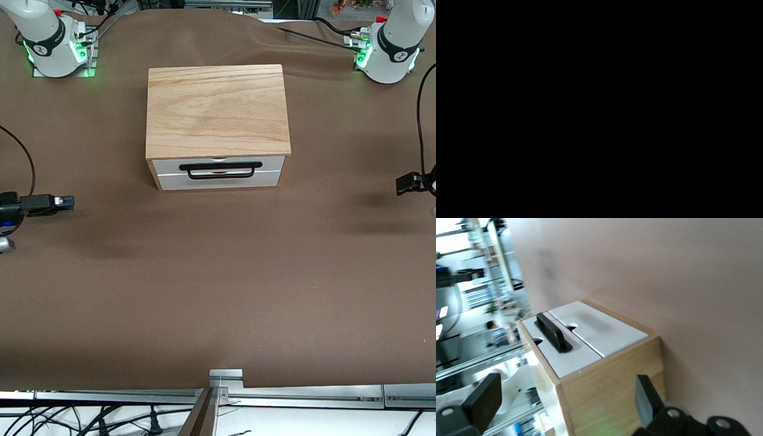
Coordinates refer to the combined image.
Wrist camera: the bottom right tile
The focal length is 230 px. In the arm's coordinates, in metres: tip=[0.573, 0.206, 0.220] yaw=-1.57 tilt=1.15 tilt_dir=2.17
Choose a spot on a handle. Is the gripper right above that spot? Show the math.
Handle: at (554, 332)
Going straight down, the gripper lands at: (748, 290)
Error right in the image ≈ -0.205 m
Error up in the image ≈ -0.172 m
Image right, in the arm's axes = (cos(yaw), sin(yaw)) = (cos(-1.57), sin(-1.57)) = (0.001, -1.000)
Image up, in the arm's axes = (-sin(yaw), cos(yaw)) = (1.000, 0.001)
Move = error right * image right + error up * image up = -0.205 * (0.001, -1.000) + (-0.172) * (1.000, 0.001) = (-0.172, 0.205) m
Target = tip + move = (0.573, 0.206) + (-0.172, 0.205) = (0.401, 0.411) m
Distance to move = sqrt((-0.172)^2 + 0.205^2) = 0.268 m
Lined up (within 0.02 m)? 0.268 >= 0.02, so no
